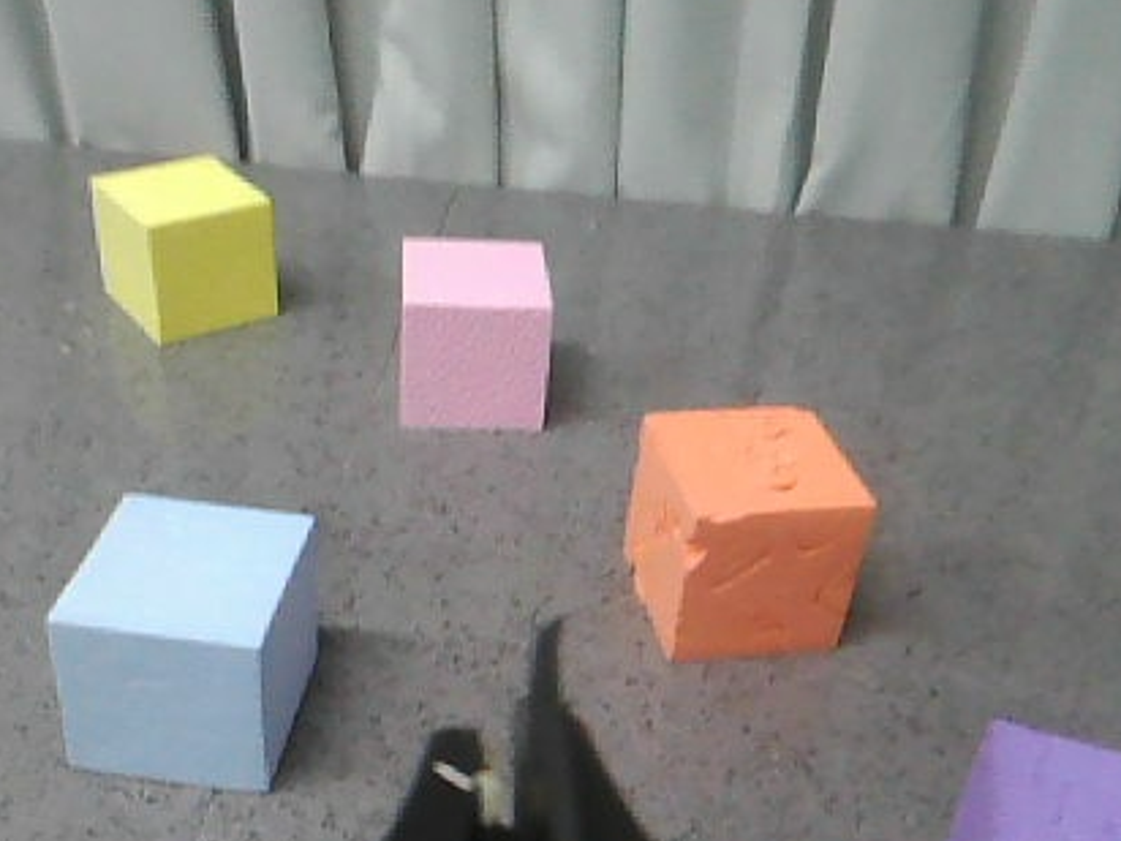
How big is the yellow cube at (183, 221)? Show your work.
Physical span ≈ 8.1 cm
Endpoints: (172, 161), (204, 329)
Apparent span = sqrt((204 - 172)^2 + (329 - 161)^2) = 171 px
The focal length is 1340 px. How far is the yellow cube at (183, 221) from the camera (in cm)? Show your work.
Depth = focal length * physical span / apparent span = 1340 * 8.1 / 171 = 63.5 cm
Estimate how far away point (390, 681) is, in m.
0.43
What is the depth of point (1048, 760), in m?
0.34
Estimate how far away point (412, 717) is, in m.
0.42
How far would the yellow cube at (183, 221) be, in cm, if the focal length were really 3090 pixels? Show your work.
Depth = focal length * physical span / apparent span = 3090 * 8.1 / 171 = 146.4 cm
